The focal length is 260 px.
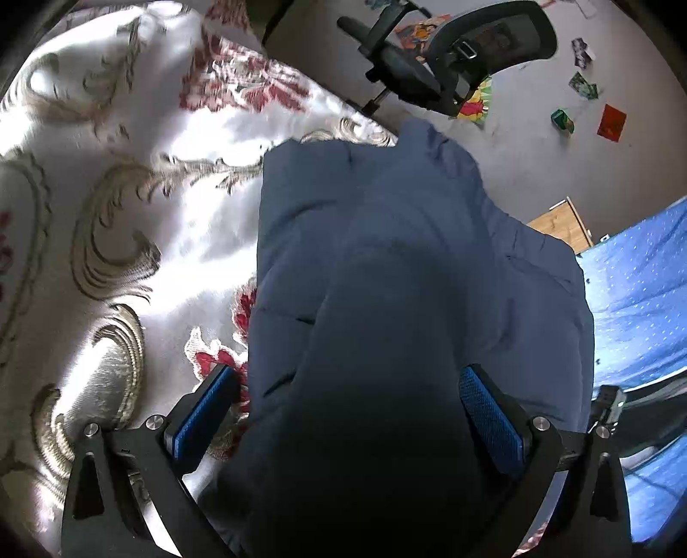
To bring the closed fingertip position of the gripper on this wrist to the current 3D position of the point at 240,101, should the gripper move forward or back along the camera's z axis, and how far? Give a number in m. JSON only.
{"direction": "forward", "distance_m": 0.059}

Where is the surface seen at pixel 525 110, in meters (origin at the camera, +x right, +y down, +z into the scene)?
(1.280, -1.272, 1.202)

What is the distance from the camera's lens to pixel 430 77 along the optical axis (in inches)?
23.68

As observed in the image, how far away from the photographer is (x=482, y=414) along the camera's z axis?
0.08 meters

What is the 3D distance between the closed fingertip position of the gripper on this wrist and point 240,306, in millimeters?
64

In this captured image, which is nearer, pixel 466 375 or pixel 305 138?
pixel 466 375

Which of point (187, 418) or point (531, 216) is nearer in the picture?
point (187, 418)

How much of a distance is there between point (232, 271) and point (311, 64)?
1.73 meters

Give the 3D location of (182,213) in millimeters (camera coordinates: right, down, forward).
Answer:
(-101, -47, 136)

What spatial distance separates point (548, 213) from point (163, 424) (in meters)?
1.74

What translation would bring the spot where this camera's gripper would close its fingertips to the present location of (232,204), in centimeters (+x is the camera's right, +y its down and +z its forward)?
(-7.7, -9.3, 3.1)

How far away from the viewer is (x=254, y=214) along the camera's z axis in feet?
0.55

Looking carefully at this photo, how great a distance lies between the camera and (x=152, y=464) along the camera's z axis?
1.66 inches

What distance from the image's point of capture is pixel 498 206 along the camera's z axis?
2.06m

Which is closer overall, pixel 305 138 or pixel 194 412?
pixel 194 412

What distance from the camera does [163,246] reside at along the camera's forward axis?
0.12m

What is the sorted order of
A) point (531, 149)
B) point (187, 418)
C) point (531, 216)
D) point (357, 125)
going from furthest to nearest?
point (531, 216) > point (531, 149) > point (357, 125) > point (187, 418)

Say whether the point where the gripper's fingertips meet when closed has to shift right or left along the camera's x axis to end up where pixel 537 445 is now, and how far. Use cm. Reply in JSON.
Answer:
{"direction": "right", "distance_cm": 5.5}

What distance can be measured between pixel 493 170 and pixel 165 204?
2.29m

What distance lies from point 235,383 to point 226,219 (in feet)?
0.34

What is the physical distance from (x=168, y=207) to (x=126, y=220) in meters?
0.04

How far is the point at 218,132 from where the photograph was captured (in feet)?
0.56

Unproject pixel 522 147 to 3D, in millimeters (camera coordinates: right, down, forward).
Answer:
(1377, -1104, 1481)

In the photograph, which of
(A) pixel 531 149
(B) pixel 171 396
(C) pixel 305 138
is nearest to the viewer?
(B) pixel 171 396

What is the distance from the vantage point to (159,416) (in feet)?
0.21

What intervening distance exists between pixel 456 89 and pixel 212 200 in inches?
35.58

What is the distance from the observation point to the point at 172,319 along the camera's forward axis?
104 mm
